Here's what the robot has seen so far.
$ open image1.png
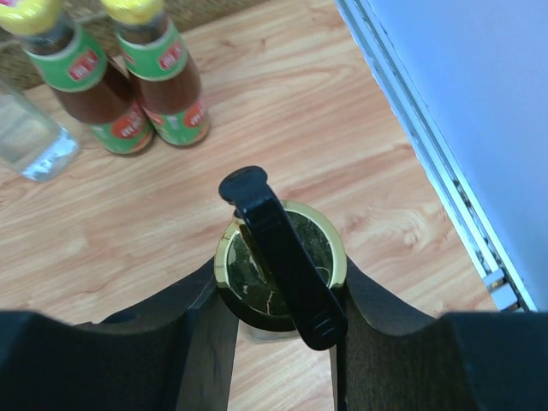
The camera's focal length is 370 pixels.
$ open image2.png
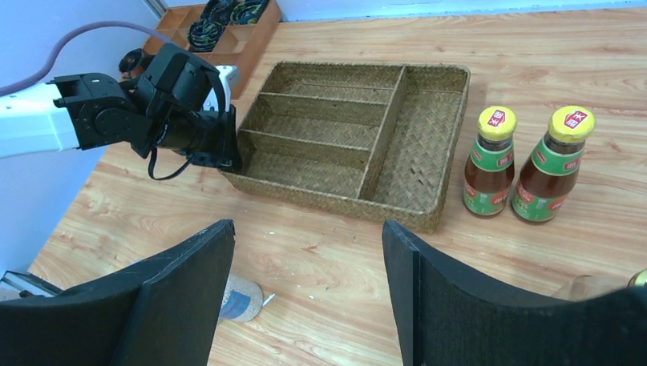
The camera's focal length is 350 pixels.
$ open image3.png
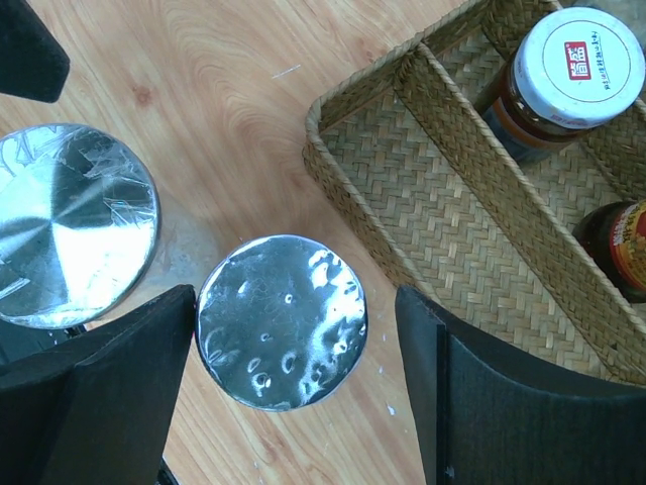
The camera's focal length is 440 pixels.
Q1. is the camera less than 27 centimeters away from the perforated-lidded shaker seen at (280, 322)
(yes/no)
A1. Yes

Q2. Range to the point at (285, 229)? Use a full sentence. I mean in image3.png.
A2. The depth at the point at (285, 229) is 29.6 centimeters.

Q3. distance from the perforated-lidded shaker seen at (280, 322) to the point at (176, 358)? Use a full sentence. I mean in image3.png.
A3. distance from the perforated-lidded shaker seen at (280, 322) to the point at (176, 358) is roughly 3.2 centimeters

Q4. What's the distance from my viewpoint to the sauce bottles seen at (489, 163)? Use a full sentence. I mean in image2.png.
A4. The camera sees the sauce bottles seen at (489, 163) at a depth of 35.3 centimeters.

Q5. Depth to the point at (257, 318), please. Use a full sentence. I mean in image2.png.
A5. The camera sees the point at (257, 318) at a depth of 50.0 centimeters.

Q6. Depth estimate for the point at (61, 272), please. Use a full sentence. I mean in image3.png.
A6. The point at (61, 272) sits 13.5 centimeters from the camera.

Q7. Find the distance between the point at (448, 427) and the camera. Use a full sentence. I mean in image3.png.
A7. Along the camera's viewing axis, the point at (448, 427) is 9.3 centimeters out.

